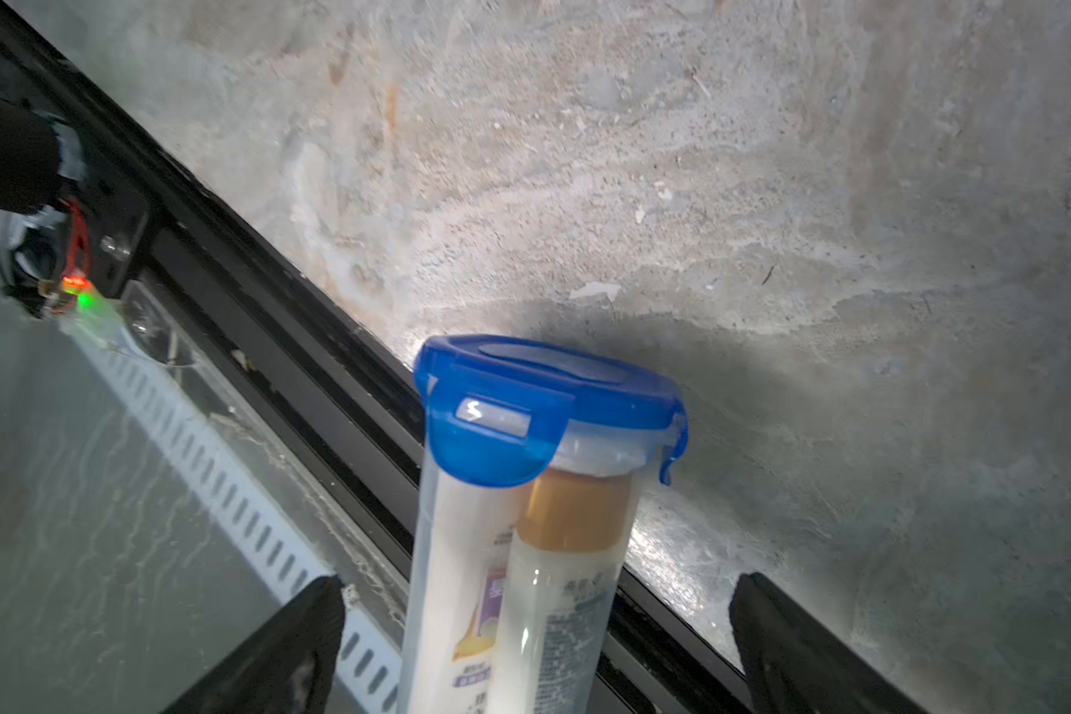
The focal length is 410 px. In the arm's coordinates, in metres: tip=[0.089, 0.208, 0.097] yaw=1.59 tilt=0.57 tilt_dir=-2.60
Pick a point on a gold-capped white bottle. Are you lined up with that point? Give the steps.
Gold-capped white bottle: pixel (572, 515)
Going straight down, the gripper lands at: (551, 565)
Offset right in the image ~ 0.006 m
Offset up in the image ~ 0.014 m
Image right, in the arm's axes = (cos(yaw), sin(yaw)) = (cos(1.59), sin(1.59)) = (-0.019, 1.000)
Image up, in the arm's axes = (-sin(yaw), cos(yaw)) = (-1.000, -0.019)
Move = offset right * image right + offset up * image up = 0.006 * (-0.019, 1.000) + 0.014 * (-1.000, -0.019) = (-0.014, 0.006) m
Target = tip + move = (0.089, 0.208) + (-0.014, 0.006) = (0.075, 0.214) m
Length of the move = sqrt((-0.014)**2 + 0.006**2) = 0.015 m
Lined up (within 0.02 m)? 0.015 < 0.02, so yes
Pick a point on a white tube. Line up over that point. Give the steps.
White tube: pixel (459, 573)
Going straight down, the gripper lands at: (551, 565)
Offset right in the image ~ -0.025 m
Offset up in the image ~ -0.004 m
Image right, in the arm's axes = (cos(yaw), sin(yaw)) = (cos(1.59), sin(1.59)) = (-0.019, 1.000)
Image up, in the arm's axes = (-sin(yaw), cos(yaw)) = (-1.000, -0.019)
Move = offset right * image right + offset up * image up = -0.025 * (-0.019, 1.000) + (-0.004) * (-1.000, -0.019) = (0.004, -0.025) m
Target = tip + move = (0.089, 0.208) + (0.004, -0.025) = (0.093, 0.183) m
Length of the move = sqrt(0.004**2 + (-0.025)**2) = 0.025 m
Lined up to begin with (within 0.02 m)? 0.025 >= 0.02, so no
